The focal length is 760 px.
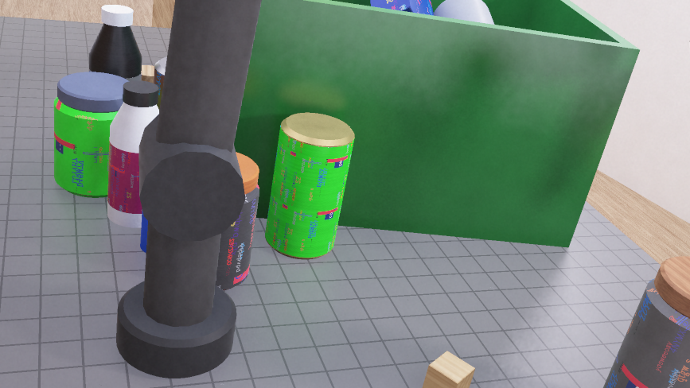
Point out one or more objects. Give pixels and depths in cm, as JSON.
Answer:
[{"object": "can", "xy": [308, 184], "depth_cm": 65.7}, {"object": "jar", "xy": [85, 130], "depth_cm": 69.0}, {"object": "bottle", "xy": [127, 152], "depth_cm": 66.0}, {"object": "cube", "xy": [448, 375], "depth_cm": 54.8}]

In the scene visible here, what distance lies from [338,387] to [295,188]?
18.5 cm

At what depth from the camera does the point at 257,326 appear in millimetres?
601

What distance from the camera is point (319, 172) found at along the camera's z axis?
0.652 meters

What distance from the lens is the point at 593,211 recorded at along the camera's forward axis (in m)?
0.896

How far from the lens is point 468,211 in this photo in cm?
77.1

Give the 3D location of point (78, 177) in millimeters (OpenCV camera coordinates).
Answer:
(-251, -15, 713)

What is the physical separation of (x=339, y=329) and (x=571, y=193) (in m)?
0.306

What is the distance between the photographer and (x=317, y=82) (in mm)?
689

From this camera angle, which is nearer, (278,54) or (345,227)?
(278,54)

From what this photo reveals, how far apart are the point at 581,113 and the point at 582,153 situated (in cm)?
4.5

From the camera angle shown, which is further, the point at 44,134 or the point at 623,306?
the point at 44,134

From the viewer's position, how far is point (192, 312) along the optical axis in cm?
52.8

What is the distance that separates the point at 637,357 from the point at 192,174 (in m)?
0.317

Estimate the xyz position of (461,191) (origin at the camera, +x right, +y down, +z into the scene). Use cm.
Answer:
(11.7, -0.3, 75.9)

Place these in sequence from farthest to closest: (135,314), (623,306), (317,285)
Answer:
1. (623,306)
2. (317,285)
3. (135,314)

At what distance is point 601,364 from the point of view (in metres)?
0.634

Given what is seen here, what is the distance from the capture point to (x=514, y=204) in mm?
773
